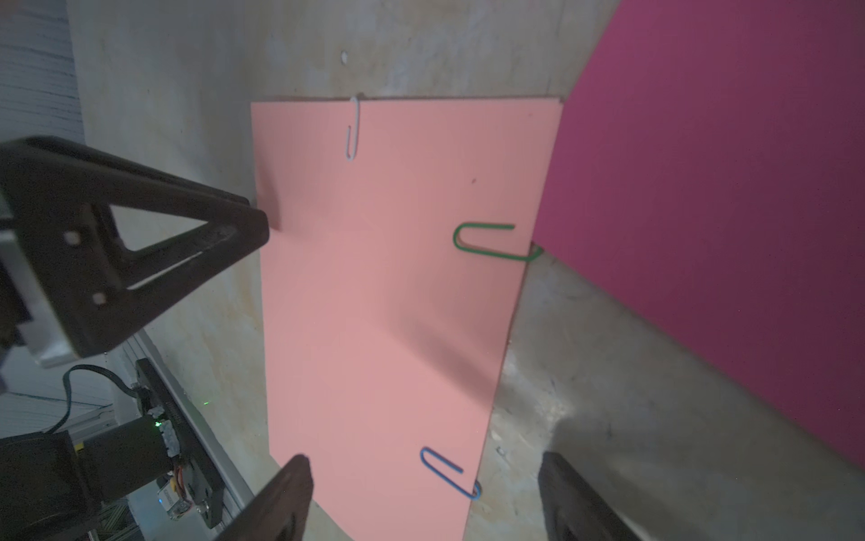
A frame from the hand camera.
Measured along the approach axis, the fingertips are short of the green paperclip at [491, 244] by 3 cm.
The planar move that aligns the end effector with the magenta sheet at [702, 211] is 6 cm to the right and 7 cm up.
The magenta sheet at [702, 211] lies at roughly 7 cm from the camera.
The sideways and vertical offset from the gripper's axis to the green paperclip at [491, 244] is 2 cm to the right and 6 cm up.
On the wrist cam picture, the blue paperclip at [449, 472] is away from where the fingers aim, vertically, by 3 cm down.
The forward distance from the fingertips along the tool axis to the blue paperclip at [449, 472] is 2 cm.
